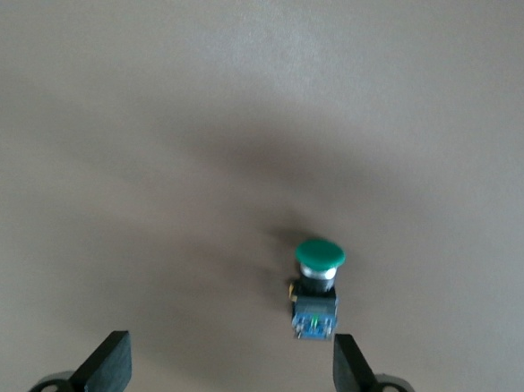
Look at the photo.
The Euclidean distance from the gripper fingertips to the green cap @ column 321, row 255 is 4.9in.
